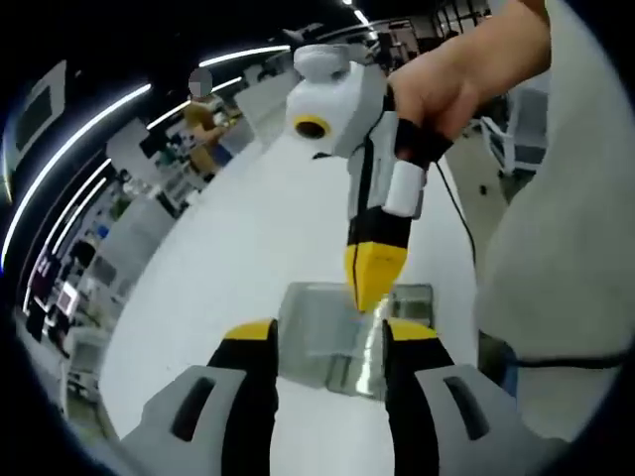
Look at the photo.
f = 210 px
The spot at pixel (397, 108) vs the spot at pixel (182, 142): is the first one nearer the camera?
(1) No
(2) Yes
2

The spot at pixel (482, 223) vs the spot at pixel (288, 263): is the first one nearer the camera?
(1) No
(2) Yes
1

The spot at pixel (179, 300) vs the spot at pixel (376, 182): is the first one nearer the camera?
(1) Yes
(2) No
2

Straight-line distance, the spot at pixel (182, 142) to the spot at pixel (376, 182)?
(1) 2.627 m
(2) 4.687 m
2

What is the distance between the camera and the spot at pixel (285, 300)?
(1) 0.345 m
(2) 0.097 m
(3) 0.226 m
(4) 0.148 m
1

Estimate the real-world distance between the spot at pixel (288, 263) and the spot at pixel (285, 300).
(1) 0.068 m
(2) 0.112 m
2

